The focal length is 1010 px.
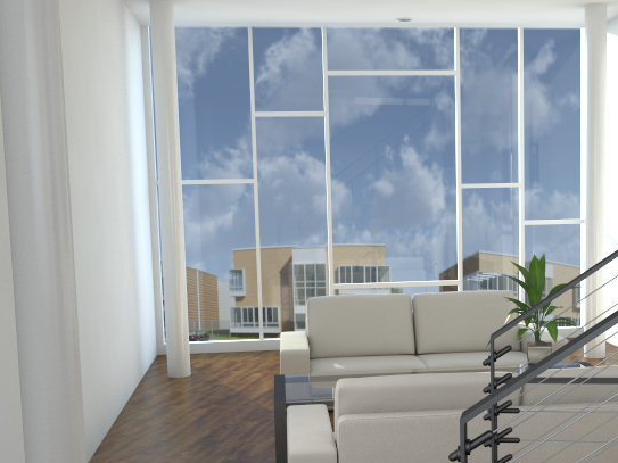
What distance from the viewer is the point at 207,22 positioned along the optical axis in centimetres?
743

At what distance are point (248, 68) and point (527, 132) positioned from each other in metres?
2.18

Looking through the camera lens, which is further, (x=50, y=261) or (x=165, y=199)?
(x=165, y=199)

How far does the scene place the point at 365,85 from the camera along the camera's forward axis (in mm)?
7727

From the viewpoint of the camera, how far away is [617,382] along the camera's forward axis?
2.41 metres

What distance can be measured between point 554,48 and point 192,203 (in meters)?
3.01

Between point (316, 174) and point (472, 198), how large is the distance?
48.0 inches

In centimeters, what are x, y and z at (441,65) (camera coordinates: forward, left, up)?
(775, -101, 126)

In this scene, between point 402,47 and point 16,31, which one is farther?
point 402,47

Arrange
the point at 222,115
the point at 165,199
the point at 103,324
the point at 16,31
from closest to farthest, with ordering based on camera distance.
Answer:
the point at 16,31 < the point at 103,324 < the point at 165,199 < the point at 222,115

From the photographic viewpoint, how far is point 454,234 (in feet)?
25.6

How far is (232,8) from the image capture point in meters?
6.89

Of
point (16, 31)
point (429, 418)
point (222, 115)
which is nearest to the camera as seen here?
point (16, 31)

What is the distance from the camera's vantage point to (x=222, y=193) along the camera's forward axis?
7.70 m

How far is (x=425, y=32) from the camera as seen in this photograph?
774cm

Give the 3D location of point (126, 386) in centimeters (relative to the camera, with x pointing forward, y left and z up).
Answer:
(596, 106, -90)

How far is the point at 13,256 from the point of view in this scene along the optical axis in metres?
2.59

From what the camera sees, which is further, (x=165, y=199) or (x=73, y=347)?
(x=165, y=199)

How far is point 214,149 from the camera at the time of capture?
25.2 feet

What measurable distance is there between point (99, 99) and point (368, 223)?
2834 millimetres

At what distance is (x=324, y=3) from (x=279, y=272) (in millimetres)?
2082

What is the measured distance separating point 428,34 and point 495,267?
186cm

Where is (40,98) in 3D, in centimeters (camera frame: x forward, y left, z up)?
(255, 64, 32)
